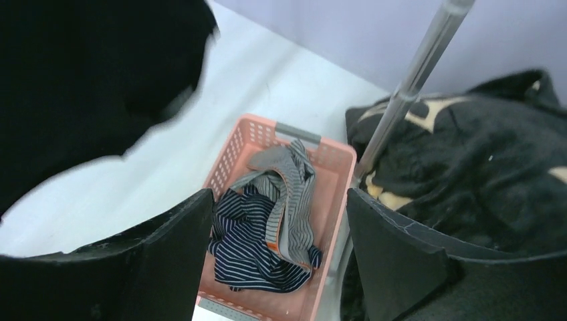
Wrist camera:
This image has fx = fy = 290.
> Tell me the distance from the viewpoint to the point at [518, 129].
around 14.4 in
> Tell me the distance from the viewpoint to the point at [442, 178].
around 13.2 in
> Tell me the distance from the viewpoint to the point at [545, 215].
around 12.0 in
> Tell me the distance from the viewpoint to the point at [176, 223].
around 3.8 in
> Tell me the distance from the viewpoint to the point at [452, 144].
around 14.1 in
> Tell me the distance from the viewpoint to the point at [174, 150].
around 21.7 in
